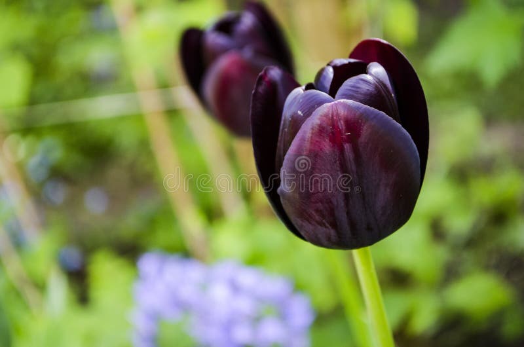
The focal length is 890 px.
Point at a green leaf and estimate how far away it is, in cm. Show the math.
Pixel: (478, 295)
Opposite edges: (443, 298), (513, 292)
Span in pixels = √((513 - 443)² + (298 - 292)²) = 70 px
Physical span ≈ 4.1 cm
Depth = focal length · physical span / span in pixels = 890 · 4.1 / 70 = 52.1 cm
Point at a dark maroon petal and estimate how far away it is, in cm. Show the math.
Pixel: (269, 131)
Opposite edges: (268, 67), (293, 232)
Span in pixels = √((293 - 268)² + (232 - 67)²) = 167 px
Physical span ≈ 5.0 cm
Depth = focal length · physical span / span in pixels = 890 · 5.0 / 167 = 26.6 cm
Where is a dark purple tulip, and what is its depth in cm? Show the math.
Pixel: (343, 146)
Opposite edges: (321, 245), (367, 40)
Span in pixels = √((367 - 321)² + (245 - 40)²) = 210 px
Physical span ≈ 6.1 cm
Depth = focal length · physical span / span in pixels = 890 · 6.1 / 210 = 25.9 cm
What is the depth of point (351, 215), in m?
0.26
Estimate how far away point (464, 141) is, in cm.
59.9
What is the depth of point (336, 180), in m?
0.26
